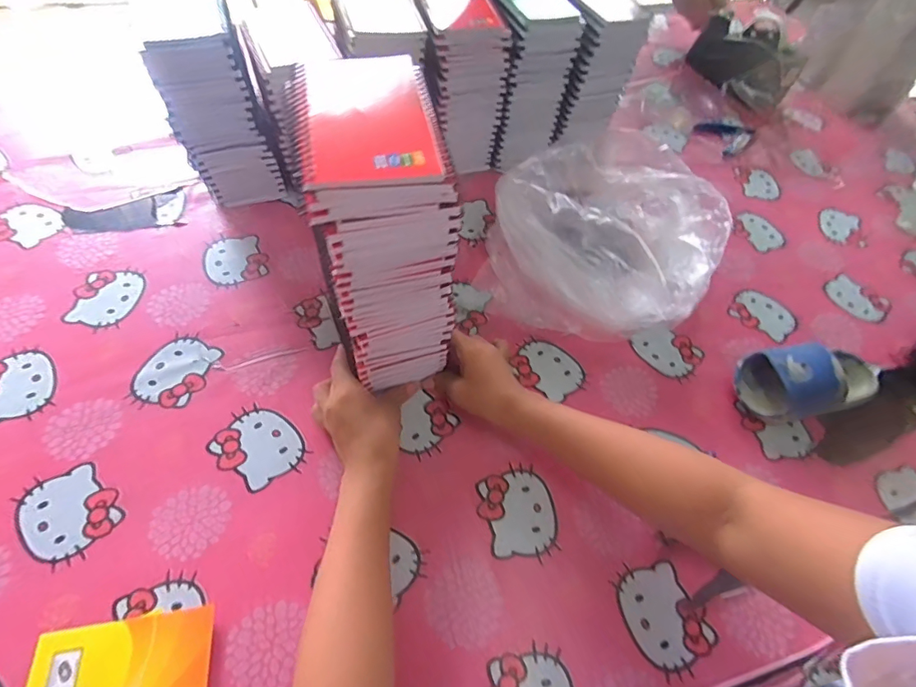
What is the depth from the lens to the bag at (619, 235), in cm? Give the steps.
Opposite edges: (487, 233), (731, 233)
Real span across the line of sight ≈ 30.5 cm
Span in the image = 731 − 487 = 244 px
Focal length ≈ 460 px
Depth = focal length × real span / span in the image = 460 × 30.5 / 244 = 57.5 cm
